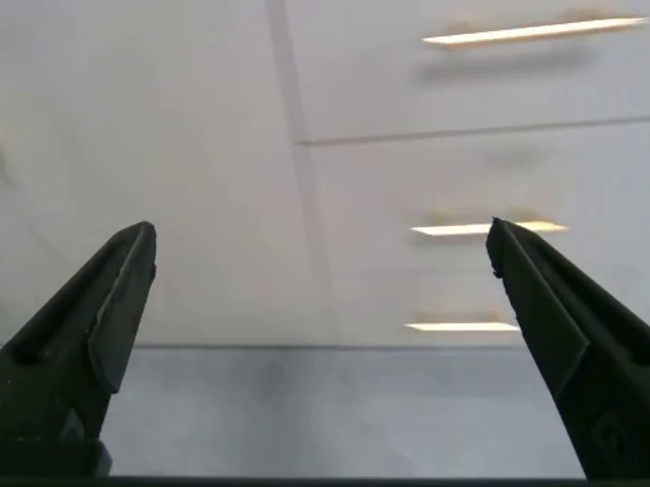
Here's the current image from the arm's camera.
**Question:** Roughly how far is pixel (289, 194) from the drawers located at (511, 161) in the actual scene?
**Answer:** Straight line: 24 cm.

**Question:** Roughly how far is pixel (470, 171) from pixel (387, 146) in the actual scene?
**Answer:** Straight line: 9 cm.

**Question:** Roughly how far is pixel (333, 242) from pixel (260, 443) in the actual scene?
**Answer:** Straight line: 44 cm.

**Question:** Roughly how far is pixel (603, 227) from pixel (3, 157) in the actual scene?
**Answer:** Straight line: 71 cm.

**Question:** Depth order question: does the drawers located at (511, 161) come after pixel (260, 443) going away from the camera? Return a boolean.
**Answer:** False

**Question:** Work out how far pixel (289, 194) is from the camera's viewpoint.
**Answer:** Roughly 52 cm from the viewpoint.

